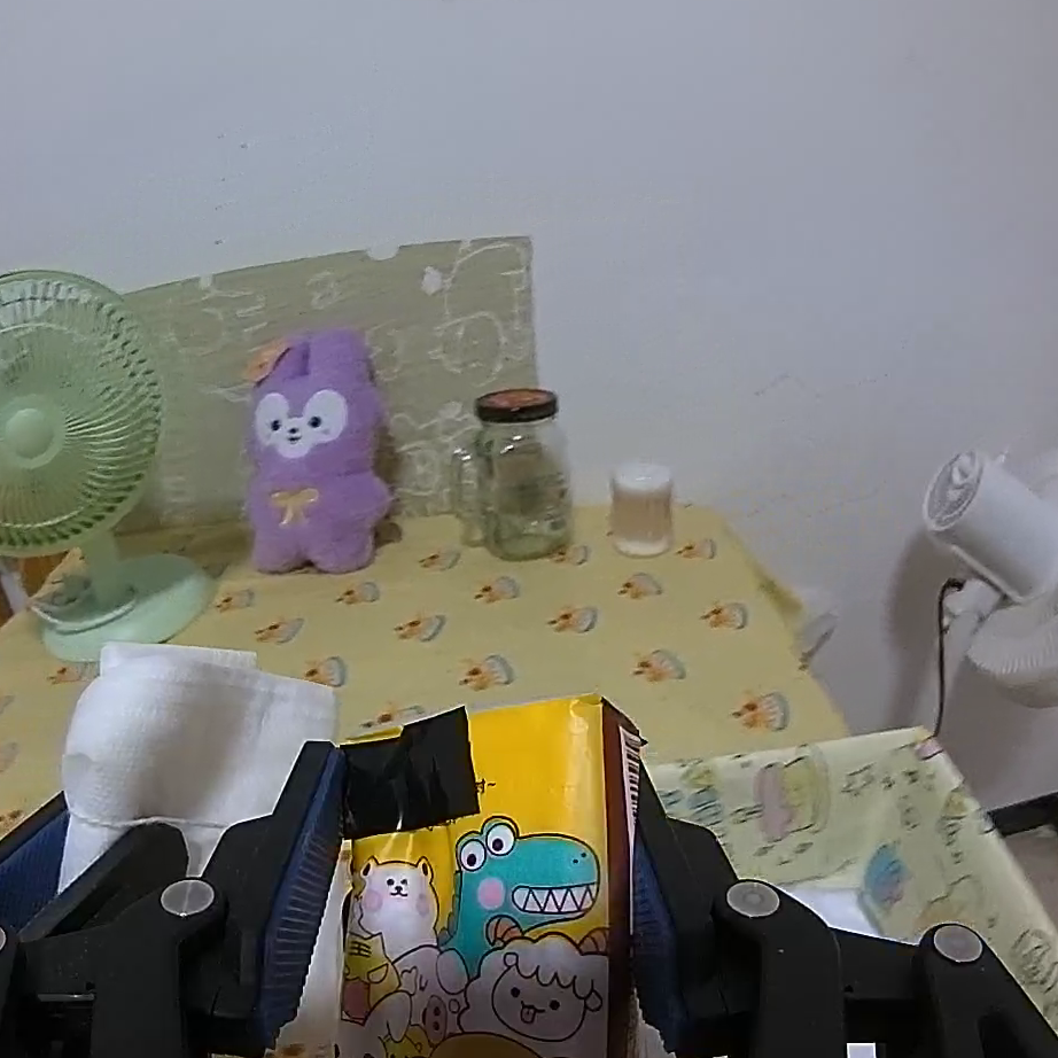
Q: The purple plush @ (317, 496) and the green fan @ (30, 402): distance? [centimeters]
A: 27.1 centimeters
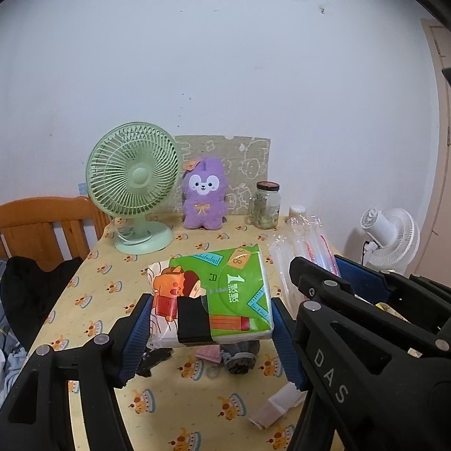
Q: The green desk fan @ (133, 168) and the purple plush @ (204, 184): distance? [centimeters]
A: 26.8 centimeters
